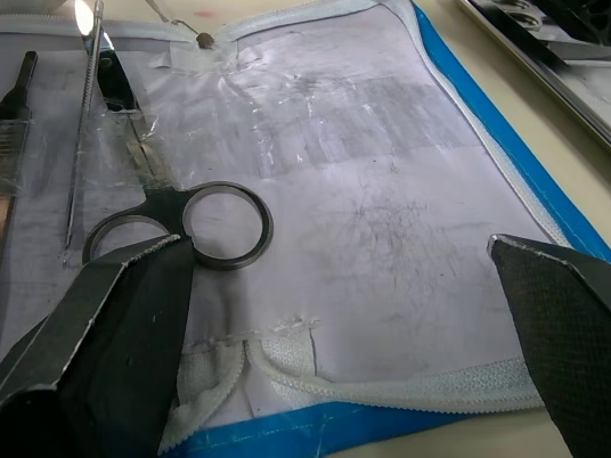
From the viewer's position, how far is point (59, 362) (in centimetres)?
5.4

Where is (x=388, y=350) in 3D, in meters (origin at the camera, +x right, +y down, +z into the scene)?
(0.017, 0.024, 0.091)

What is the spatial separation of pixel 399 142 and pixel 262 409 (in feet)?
0.271

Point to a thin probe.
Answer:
(83, 122)

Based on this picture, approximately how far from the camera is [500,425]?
0.081 meters

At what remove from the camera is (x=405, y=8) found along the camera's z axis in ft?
0.584

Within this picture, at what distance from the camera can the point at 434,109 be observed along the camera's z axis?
140 mm

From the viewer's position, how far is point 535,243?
0.314 ft

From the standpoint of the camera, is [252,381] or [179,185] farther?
[179,185]

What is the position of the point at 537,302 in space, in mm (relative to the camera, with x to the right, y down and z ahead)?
(45, 14, 87)

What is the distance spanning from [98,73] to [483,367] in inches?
5.22

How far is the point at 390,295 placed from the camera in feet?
0.324

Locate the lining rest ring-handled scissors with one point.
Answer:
(182, 213)

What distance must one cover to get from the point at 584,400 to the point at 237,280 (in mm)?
68

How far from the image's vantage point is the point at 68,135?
0.122 meters

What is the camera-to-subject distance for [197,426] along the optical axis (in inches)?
3.11

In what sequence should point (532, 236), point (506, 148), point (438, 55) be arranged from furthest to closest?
point (438, 55) > point (506, 148) > point (532, 236)

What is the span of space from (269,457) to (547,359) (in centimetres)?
5.3

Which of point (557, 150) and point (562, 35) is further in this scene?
point (562, 35)
